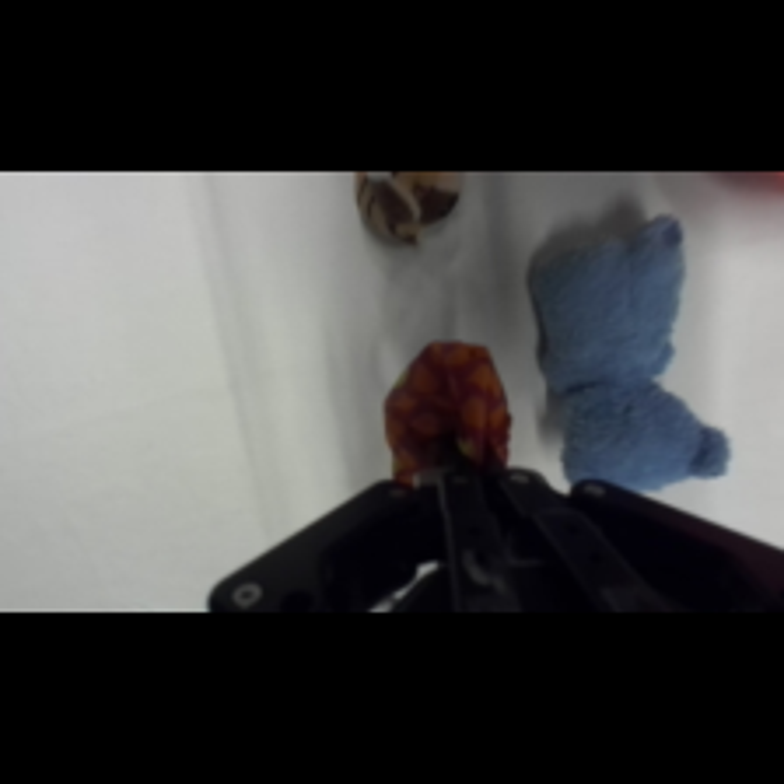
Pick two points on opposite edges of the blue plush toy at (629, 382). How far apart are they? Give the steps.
Physical size ≈ 13.1 cm
Edges: (601, 249), (653, 488)
Apparent size = √((653 - 601)² + (488 - 249)²) = 245 px
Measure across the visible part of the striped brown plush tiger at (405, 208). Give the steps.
Physical size ≈ 4.8 cm
Edges: (362, 208), (453, 208)
Apparent size = 453 - 362 = 91 px
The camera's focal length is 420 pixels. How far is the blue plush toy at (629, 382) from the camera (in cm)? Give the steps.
Distance from the camera = focal length · physical size / apparent size = 420 · 13.1 / 245 = 22.5 cm
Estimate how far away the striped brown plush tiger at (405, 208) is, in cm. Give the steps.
Distance from the camera = focal length · physical size / apparent size = 420 · 4.8 / 91 = 22.2 cm
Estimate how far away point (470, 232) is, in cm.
26.8
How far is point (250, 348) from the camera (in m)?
0.30
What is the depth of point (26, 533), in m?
0.35
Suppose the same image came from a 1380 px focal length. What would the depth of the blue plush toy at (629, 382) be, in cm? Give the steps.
Distance from the camera = focal length · physical size / apparent size = 1380 · 13.1 / 245 = 73.8 cm
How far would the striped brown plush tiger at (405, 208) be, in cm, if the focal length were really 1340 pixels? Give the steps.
Distance from the camera = focal length · physical size / apparent size = 1340 · 4.8 / 91 = 70.7 cm
